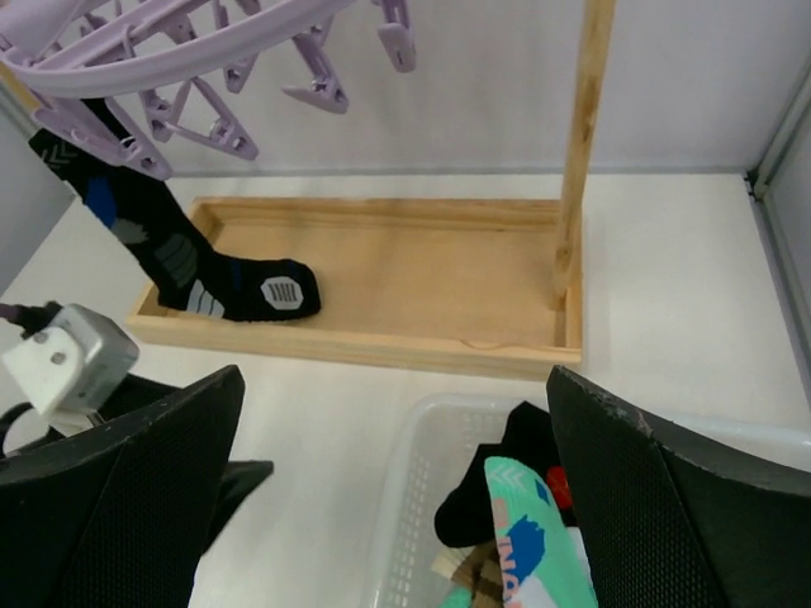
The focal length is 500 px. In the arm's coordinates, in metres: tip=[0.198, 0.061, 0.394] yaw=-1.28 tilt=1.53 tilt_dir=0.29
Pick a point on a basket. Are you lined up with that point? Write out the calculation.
Basket: pixel (446, 427)
Where the gripper would land if it went straight down: (463, 572)
Error right in the picture ≈ -0.005 m
Error up in the picture ≈ 0.118 m
Picture right, in the arm's axes = (cos(yaw), sin(yaw)) = (cos(-1.28), sin(-1.28)) = (0.287, -0.958)
Picture up, in the arm's axes = (-sin(yaw), cos(yaw)) = (0.958, 0.287)
Move = error right * picture right + error up * picture up = -0.005 * (0.287, -0.958) + 0.118 * (0.958, 0.287) = (0.112, 0.039) m
Target = tip + move = (0.198, 0.061) + (0.112, 0.039) = (0.310, 0.100) m
Length of the move = sqrt(0.112^2 + 0.039^2) = 0.119 m
Lined up (within 0.02 m)? 0.119 >= 0.02, so no
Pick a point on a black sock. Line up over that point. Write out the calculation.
Black sock: pixel (204, 281)
Where the gripper would land if it went straight down: (463, 572)
Error right in the picture ≈ -0.253 m
Error up in the picture ≈ 0.277 m
Picture right, in the arm's axes = (cos(yaw), sin(yaw)) = (cos(-1.28), sin(-1.28)) = (0.287, -0.958)
Picture up, in the arm's axes = (-sin(yaw), cos(yaw)) = (0.958, 0.287)
Move = error right * picture right + error up * picture up = -0.253 * (0.287, -0.958) + 0.277 * (0.958, 0.287) = (0.193, 0.322) m
Target = tip + move = (0.198, 0.061) + (0.193, 0.322) = (0.391, 0.383) m
Length of the move = sqrt(0.193^2 + 0.322^2) = 0.375 m
Lined up before the move (within 0.02 m)? 0.375 >= 0.02, so no
